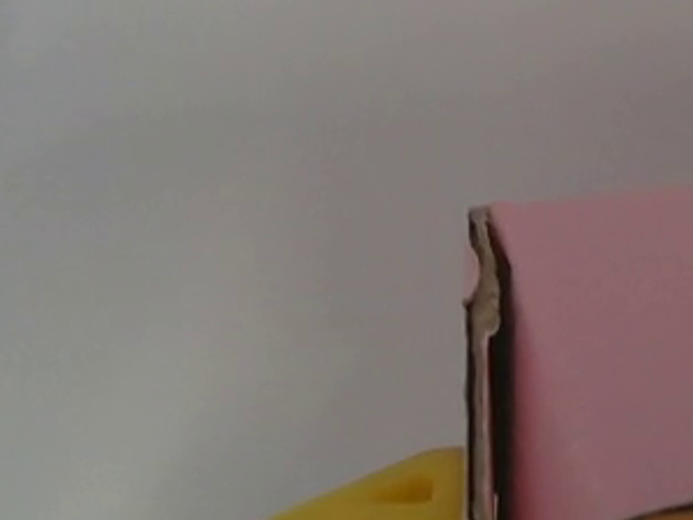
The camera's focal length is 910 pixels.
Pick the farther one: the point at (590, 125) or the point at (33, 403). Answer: the point at (33, 403)
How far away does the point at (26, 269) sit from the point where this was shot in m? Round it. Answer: 0.22 meters
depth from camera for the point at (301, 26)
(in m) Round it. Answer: 0.19 meters
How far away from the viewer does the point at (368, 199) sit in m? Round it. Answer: 0.19 meters
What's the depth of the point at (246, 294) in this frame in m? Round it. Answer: 0.21 meters
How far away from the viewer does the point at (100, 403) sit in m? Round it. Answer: 0.22 meters
